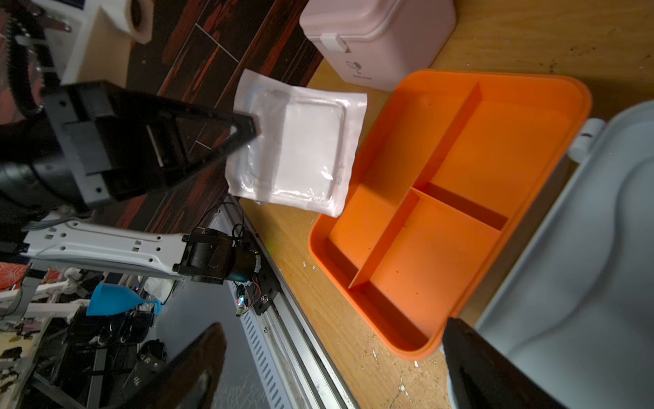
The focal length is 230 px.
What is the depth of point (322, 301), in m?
0.38
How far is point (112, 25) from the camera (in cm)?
15.2
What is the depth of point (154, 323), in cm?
75.1
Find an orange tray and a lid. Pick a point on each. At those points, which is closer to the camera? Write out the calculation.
Orange tray: at (471, 137), depth ~ 20.8 cm
Lid: at (346, 17), depth ~ 32.5 cm
Comparison: 20.8 < 32.5
Closer: orange tray
